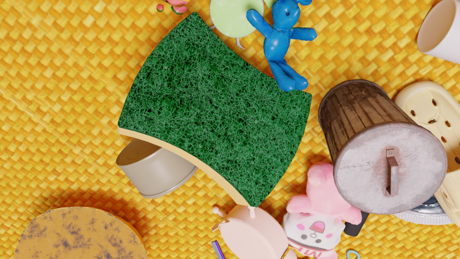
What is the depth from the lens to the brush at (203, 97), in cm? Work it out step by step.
Opposite edges: (141, 66), (294, 157)
Real span across the line of sight ≈ 26.7 cm
Apparent span = √((294 - 141)² + (157 - 66)²) = 178 px
Focal length ≈ 330 px
Distance = focal length · real span / apparent span = 330 · 26.7 / 178 = 49.5 cm
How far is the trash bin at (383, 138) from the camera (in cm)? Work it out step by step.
Opposite edges: (372, 82), (372, 213)
Real span across the line of sight ≈ 19.1 cm
Apparent span = 213 - 82 = 131 px
Distance = focal length · real span / apparent span = 330 · 19.1 / 131 = 48.1 cm
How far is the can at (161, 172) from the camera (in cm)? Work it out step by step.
Opposite edges: (134, 139), (176, 189)
Real span across the line of sight ≈ 11.2 cm
Apparent span = √((176 - 134)² + (189 - 139)²) = 65 px
Distance = focal length · real span / apparent span = 330 · 11.2 / 65 = 56.9 cm
